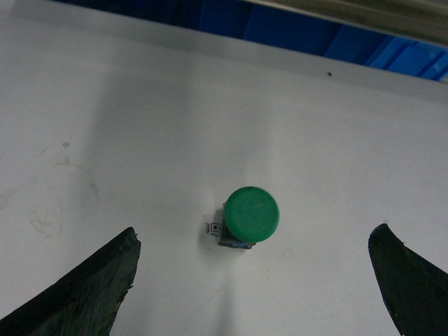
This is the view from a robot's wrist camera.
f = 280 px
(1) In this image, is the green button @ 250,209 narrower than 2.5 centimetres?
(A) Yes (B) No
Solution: (B) No
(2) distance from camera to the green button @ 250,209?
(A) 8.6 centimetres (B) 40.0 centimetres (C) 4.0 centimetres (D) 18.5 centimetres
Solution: (D) 18.5 centimetres
